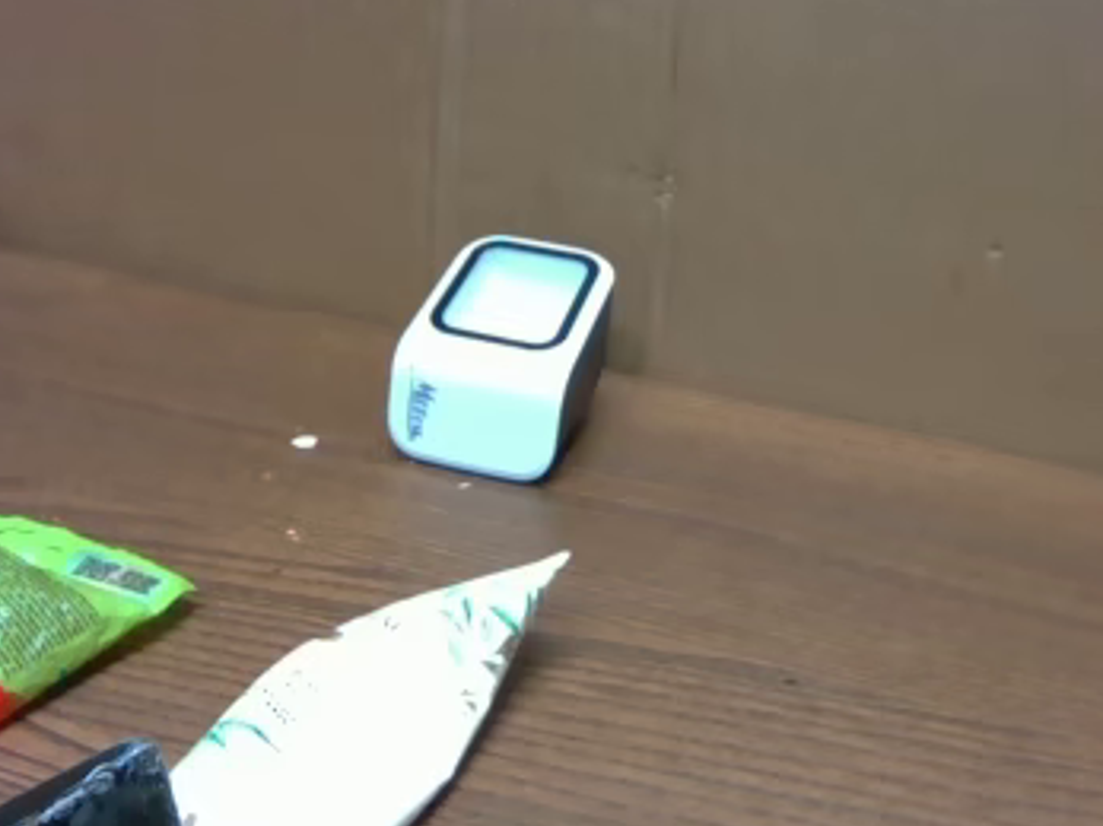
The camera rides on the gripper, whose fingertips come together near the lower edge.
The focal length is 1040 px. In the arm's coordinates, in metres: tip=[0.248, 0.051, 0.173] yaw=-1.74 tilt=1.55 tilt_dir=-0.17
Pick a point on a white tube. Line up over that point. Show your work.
White tube: at (313, 773)
Where the gripper would land: below the image
Error right in the image ≈ -0.084 m
Error up in the image ≈ 0.145 m
Image right, in the arm's axes = (cos(yaw), sin(yaw)) = (cos(-1.74), sin(-1.74)) = (-0.168, -0.986)
Image up, in the arm's axes = (-sin(yaw), cos(yaw)) = (0.986, -0.168)
Move = error right × image right + error up × image up = -0.084 × (-0.168, -0.986) + 0.145 × (0.986, -0.168) = (0.157, 0.058) m
New position = tip + move = (0.248, 0.051) + (0.157, 0.058) = (0.405, 0.109) m
Length of the move = √(0.157² + 0.058²) = 0.167 m
Lined up before moving (within 0.02 m)? 0.167 ≥ 0.02, so no
